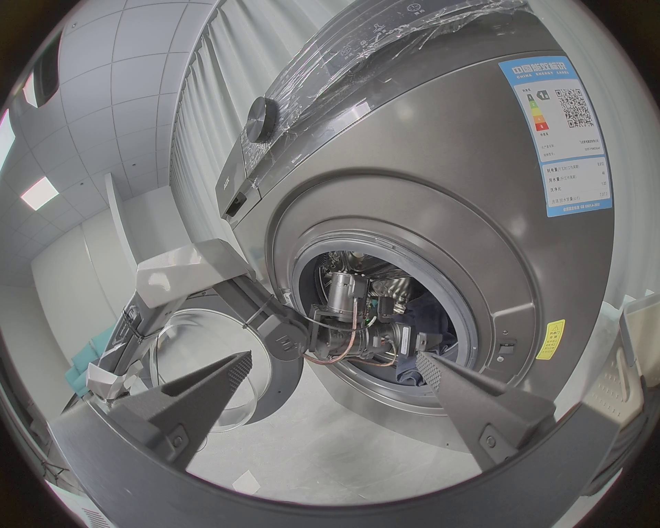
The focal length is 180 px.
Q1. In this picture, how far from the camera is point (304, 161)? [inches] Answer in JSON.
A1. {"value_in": 7.1}

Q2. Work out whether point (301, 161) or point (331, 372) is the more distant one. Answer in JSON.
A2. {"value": "point (331, 372)"}

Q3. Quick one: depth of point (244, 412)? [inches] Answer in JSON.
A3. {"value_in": 13.8}

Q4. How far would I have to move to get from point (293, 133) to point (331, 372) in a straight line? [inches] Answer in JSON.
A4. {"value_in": 20.0}

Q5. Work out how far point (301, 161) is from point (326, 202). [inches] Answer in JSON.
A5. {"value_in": 2.1}

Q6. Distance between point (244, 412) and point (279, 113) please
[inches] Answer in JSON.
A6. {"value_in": 24.2}

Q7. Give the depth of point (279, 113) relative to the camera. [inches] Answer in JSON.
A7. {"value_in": 6.4}

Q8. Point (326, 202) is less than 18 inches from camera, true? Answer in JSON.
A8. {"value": true}

